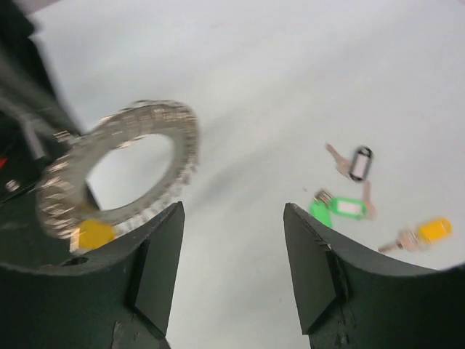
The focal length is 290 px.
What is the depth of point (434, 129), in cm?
41.0
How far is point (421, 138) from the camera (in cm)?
40.6
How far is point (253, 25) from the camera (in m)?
0.500
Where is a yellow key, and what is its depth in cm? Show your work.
Position in the image: (96, 234)
Edge pixels: (78, 234), (115, 234)
Span in the image = 115 - 78 = 37 px
True span: about 3.0 cm
Depth = focal length * true span / span in the image = 290 * 3.0 / 37 = 23.5 cm
